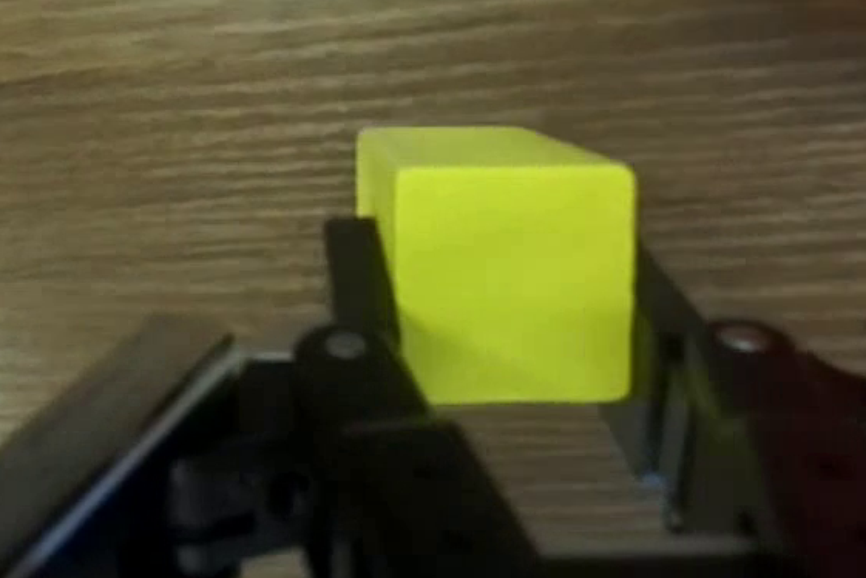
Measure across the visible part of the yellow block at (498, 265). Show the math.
Real size ≈ 3.2 cm
Opposite edges: (388, 265), (633, 265)
Size in the image = 633 − 388 = 245 px
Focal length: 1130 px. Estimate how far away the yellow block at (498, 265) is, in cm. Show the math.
Distance from the camera = focal length × real size / size in the image = 1130 × 3.2 / 245 = 14.8 cm
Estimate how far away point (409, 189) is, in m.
0.145
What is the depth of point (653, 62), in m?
0.202
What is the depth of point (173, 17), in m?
0.223
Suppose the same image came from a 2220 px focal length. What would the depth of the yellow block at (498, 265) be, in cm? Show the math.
Distance from the camera = focal length × real size / size in the image = 2220 × 3.2 / 245 = 29.0 cm
